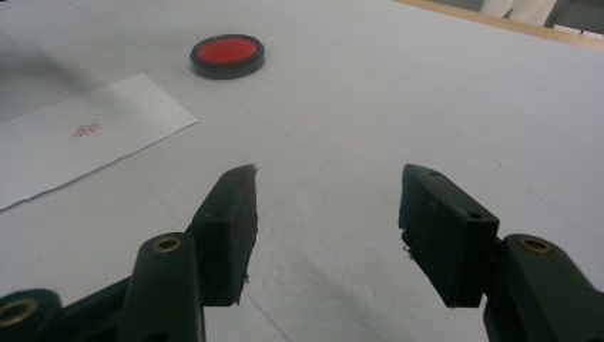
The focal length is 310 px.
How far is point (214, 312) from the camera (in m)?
0.133
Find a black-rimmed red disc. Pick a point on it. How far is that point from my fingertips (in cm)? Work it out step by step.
Where the fingertips would meet: at (326, 188), depth ≈ 11.2 cm
Black-rimmed red disc: at (227, 56), depth ≈ 28.0 cm
Forward = object depth - fingertip depth = 28.0 - 11.2 = 16.8 cm
Right of the fingertips ≈ -7.6 cm
Down from the fingertips ≈ -11.0 cm
Total distance = sqrt(forward^2 + right^2 + down^2) = sqrt(16.8^2 + (-7.6)^2 + (-11.0)^2) = 21.5 cm
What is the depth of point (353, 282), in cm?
14.2
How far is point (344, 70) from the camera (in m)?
0.283
